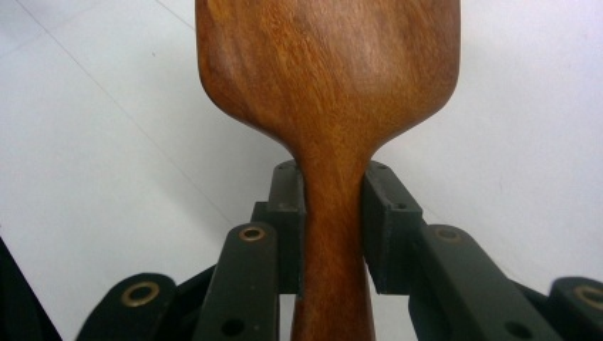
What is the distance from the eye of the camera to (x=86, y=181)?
214 mm

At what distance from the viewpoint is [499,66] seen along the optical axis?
24.1 centimetres

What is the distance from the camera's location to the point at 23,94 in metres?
0.249

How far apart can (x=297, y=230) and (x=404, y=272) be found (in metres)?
0.028

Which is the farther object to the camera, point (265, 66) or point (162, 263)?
point (162, 263)

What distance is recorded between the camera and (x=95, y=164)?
0.719 ft

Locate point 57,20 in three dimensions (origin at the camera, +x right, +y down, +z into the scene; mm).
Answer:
(-226, -139, 286)

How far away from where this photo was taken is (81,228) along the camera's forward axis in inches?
7.85

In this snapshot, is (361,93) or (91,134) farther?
(91,134)

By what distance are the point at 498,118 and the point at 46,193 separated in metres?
0.322

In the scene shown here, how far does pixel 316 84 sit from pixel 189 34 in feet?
0.774

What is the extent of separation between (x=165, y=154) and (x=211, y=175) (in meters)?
0.039

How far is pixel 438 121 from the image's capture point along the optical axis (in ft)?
0.730

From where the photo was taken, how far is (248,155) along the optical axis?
0.714ft

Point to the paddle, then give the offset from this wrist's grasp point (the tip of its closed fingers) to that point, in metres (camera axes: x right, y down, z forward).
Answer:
(327, 64), offset (-0.002, -0.034, -0.033)

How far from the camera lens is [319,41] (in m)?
0.079

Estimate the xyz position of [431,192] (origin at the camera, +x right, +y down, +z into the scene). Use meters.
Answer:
(0.085, 0.015, 0.201)

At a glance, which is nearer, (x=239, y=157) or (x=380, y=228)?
(x=380, y=228)
